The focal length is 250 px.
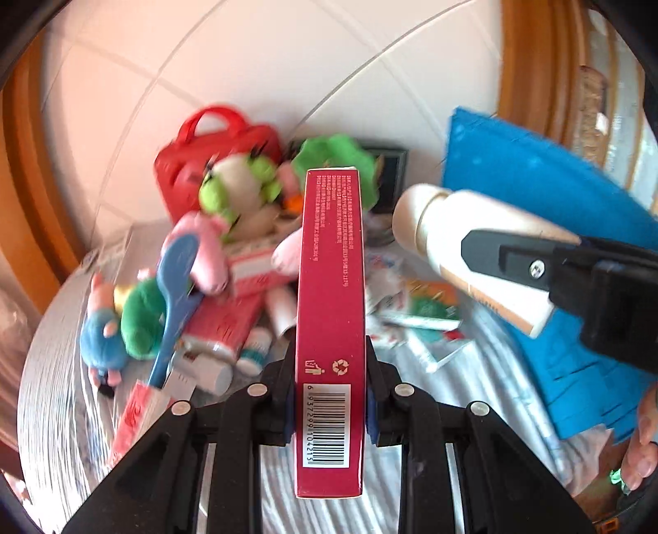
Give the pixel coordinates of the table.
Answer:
(49,369)

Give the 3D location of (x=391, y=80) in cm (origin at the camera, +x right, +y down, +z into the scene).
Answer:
(18.1, -56.2, 54.1)

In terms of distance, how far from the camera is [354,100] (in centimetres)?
57.2

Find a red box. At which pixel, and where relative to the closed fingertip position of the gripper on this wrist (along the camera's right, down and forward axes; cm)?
(331, 328), offset (0.1, -1.7, -4.3)

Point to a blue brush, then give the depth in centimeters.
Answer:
(174, 295), 25.7 centimeters

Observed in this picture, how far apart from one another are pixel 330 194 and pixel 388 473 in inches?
11.32

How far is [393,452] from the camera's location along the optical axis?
0.234 m

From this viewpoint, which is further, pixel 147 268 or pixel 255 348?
pixel 147 268

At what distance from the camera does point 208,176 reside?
372 mm

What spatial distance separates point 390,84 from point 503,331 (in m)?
0.683

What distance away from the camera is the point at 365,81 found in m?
0.536

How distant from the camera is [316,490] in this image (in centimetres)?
6.6

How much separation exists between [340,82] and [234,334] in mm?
656

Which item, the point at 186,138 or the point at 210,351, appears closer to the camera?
the point at 210,351

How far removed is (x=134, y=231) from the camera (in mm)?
600

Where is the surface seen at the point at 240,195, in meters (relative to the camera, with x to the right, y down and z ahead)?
(-0.155, -0.146, 0.415)

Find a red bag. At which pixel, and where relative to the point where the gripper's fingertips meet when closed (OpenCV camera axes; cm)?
(214, 156), offset (-22.5, -27.5, 29.2)

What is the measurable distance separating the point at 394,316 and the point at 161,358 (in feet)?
1.030

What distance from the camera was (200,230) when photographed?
0.987 ft

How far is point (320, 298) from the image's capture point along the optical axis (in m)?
0.091

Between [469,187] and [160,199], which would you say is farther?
[160,199]
